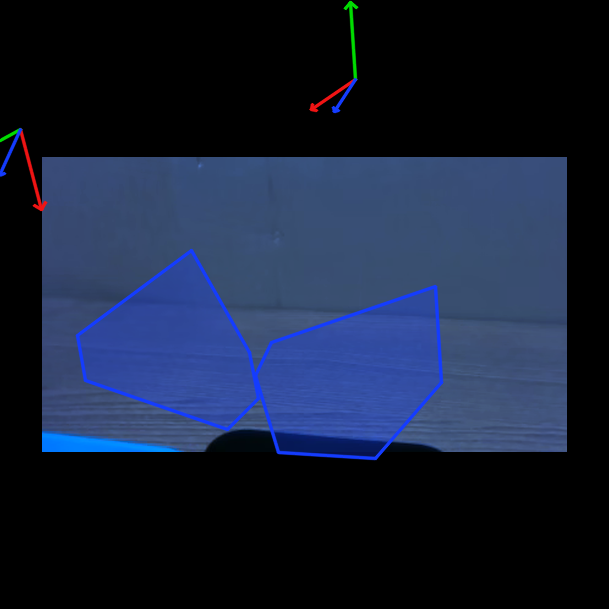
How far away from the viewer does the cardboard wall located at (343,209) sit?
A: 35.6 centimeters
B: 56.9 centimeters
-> B
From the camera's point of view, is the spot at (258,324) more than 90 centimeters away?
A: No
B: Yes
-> A
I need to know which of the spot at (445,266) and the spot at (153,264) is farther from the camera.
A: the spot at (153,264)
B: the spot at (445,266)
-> A
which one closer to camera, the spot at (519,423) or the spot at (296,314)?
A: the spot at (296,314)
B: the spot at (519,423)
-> B
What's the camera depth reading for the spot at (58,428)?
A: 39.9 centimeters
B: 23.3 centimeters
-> A
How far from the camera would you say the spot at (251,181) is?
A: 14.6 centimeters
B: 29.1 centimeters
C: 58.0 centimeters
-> C
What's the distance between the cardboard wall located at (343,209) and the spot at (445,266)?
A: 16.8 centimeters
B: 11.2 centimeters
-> A
